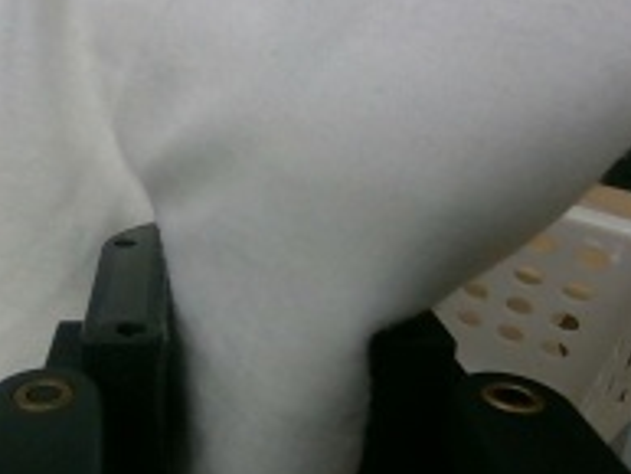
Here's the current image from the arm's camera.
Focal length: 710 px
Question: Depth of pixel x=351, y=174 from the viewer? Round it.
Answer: About 3 inches.

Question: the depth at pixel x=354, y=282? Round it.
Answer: About 3 inches.

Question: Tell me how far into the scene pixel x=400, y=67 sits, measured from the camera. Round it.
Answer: About 3 inches.

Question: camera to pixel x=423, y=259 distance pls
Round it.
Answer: About 3 inches.

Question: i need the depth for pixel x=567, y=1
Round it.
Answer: About 3 inches.

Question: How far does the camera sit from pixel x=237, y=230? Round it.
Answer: About 3 inches.

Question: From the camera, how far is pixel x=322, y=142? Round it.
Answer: About 3 inches.

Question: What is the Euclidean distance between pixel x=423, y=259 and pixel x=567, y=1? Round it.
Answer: About 1 inch.

